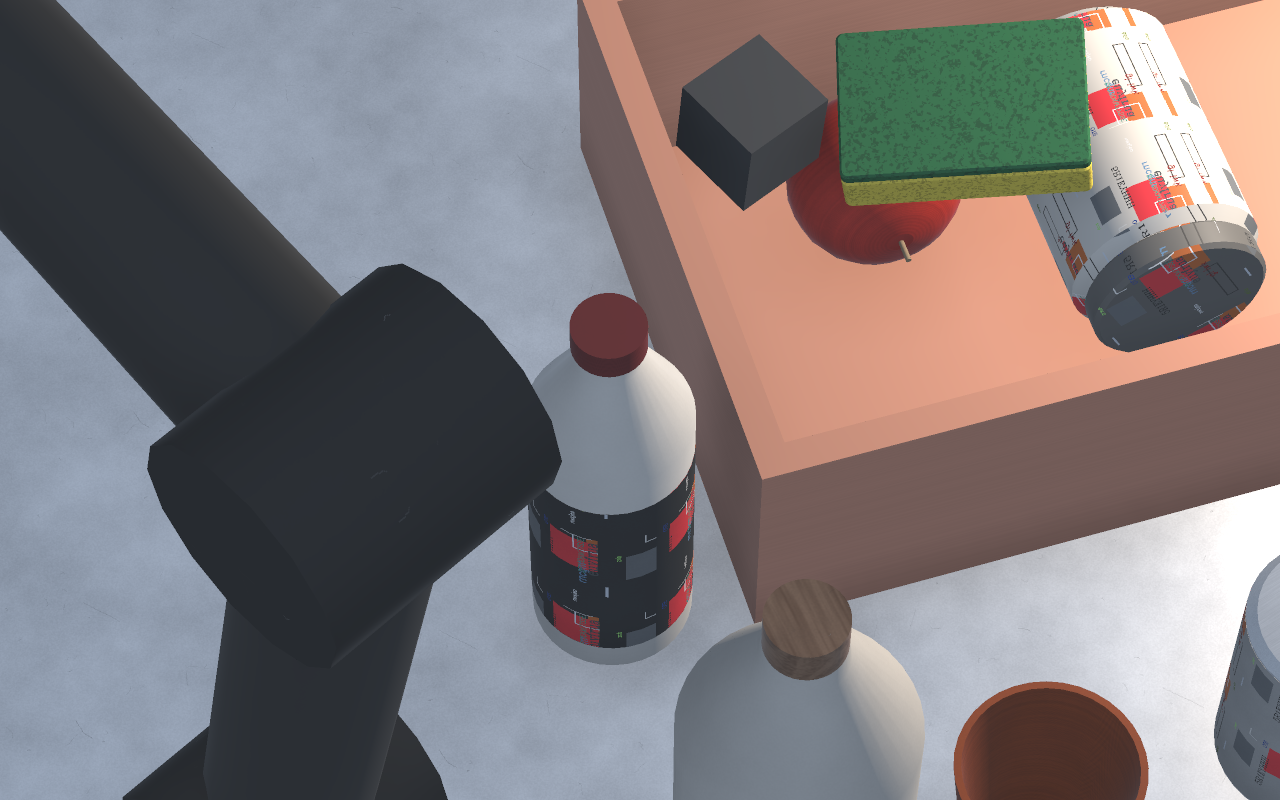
* **the cube located at (751,122) z-depth:** 5.4 feet.
* **depth of the bottle located at (615,491):** 5.0 feet.
* **sensor-to-jar located at (1150,198) distance:** 5.5 feet.
* **point (989,113) distance from viewpoint:** 5.4 feet.
* **nearer item, point (435,400) vs point (20,266):** Point (435,400).
* **point (75,292)/the sponge located at (963,112) farther from lens:** The sponge located at (963,112).
* **point (1145,450) camera distance:** 5.4 feet.
